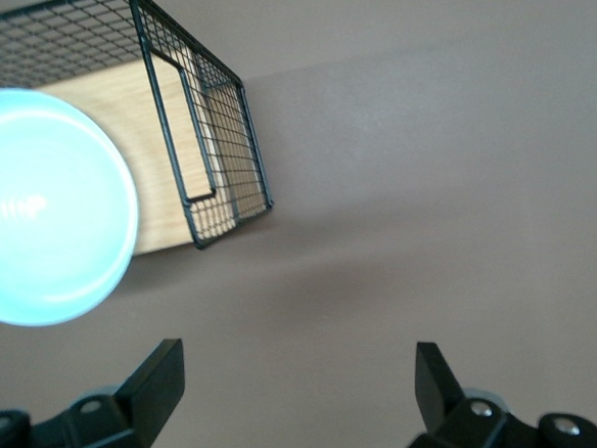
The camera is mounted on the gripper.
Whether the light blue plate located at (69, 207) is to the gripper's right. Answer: nope
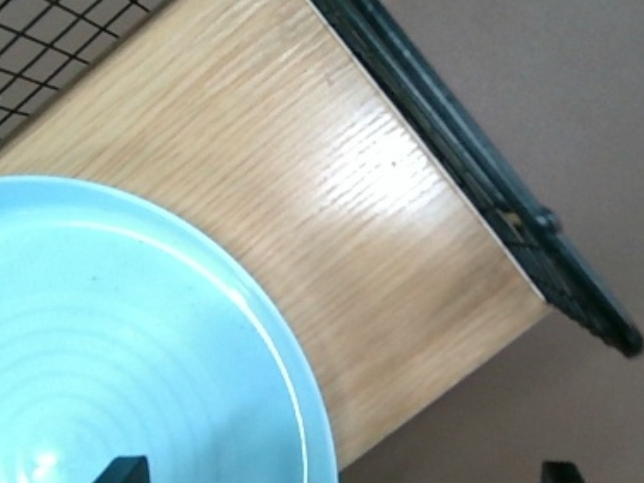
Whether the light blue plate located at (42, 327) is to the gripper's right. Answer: nope
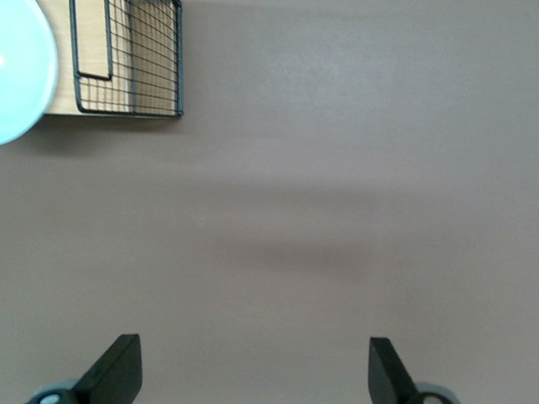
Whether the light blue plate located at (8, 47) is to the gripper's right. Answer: nope
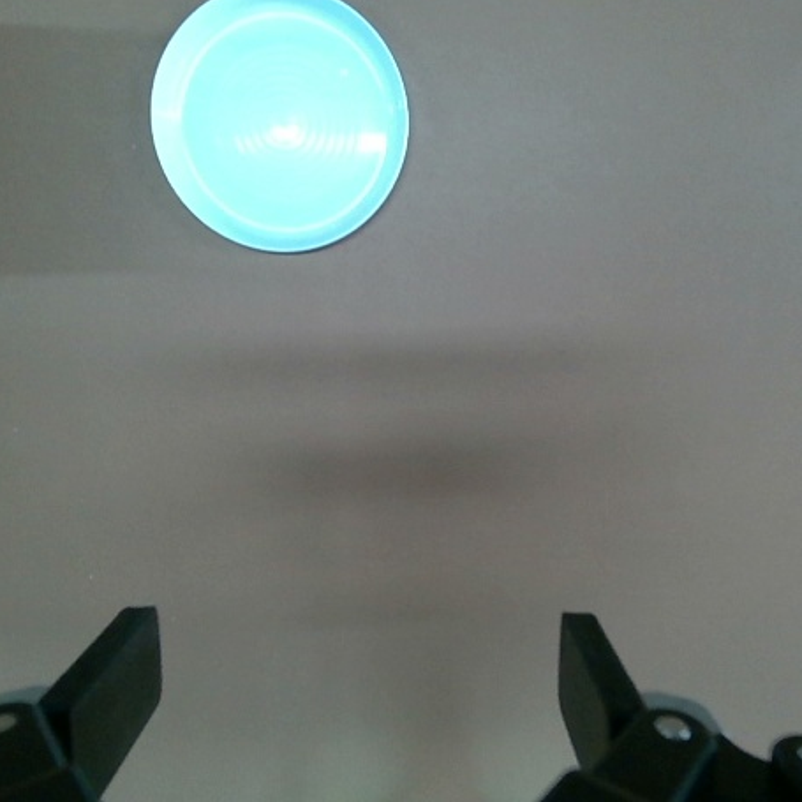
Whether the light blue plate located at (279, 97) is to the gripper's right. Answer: nope
